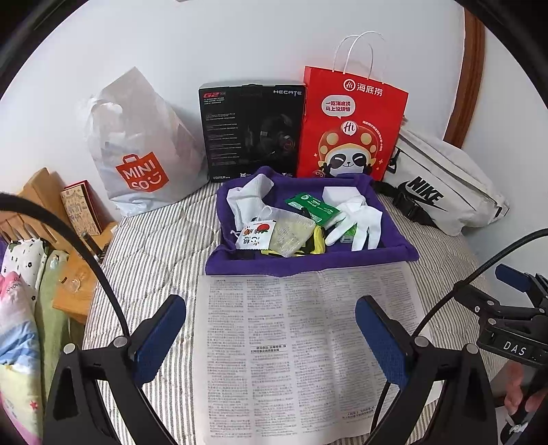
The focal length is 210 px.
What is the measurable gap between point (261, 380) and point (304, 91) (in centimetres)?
49.1

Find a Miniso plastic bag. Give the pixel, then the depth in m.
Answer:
(137, 147), 0.278 m

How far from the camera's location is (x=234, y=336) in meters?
0.266

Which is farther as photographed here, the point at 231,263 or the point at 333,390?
the point at 231,263

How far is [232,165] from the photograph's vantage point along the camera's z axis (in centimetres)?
46.1

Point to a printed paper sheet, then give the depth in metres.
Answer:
(301,342), 0.263 metres

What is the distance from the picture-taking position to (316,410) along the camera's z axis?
19.7cm

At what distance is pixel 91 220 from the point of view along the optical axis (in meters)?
0.562

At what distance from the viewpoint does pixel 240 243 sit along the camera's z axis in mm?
356

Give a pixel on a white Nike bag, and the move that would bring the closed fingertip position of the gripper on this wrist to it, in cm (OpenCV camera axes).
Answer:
(445,191), offset (41.0, -14.2, 22.7)

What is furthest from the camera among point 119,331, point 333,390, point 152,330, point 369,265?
point 369,265

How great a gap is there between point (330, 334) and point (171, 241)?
0.326m

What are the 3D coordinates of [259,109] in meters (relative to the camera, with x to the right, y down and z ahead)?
(-0.022, -0.254, 0.363)

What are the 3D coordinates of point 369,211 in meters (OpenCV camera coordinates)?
(0.175, -0.045, 0.344)

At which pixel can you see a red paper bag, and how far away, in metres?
(349, 126), 0.386 metres

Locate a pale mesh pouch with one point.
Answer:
(290, 234)

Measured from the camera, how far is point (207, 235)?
1.276 ft

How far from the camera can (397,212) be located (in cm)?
45.1

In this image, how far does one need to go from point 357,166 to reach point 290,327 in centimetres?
39.2

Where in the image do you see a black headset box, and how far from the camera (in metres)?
(251, 129), 0.397 metres

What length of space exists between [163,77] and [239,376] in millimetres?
604

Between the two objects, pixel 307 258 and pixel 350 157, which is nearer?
pixel 307 258

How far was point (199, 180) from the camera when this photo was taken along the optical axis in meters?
0.465
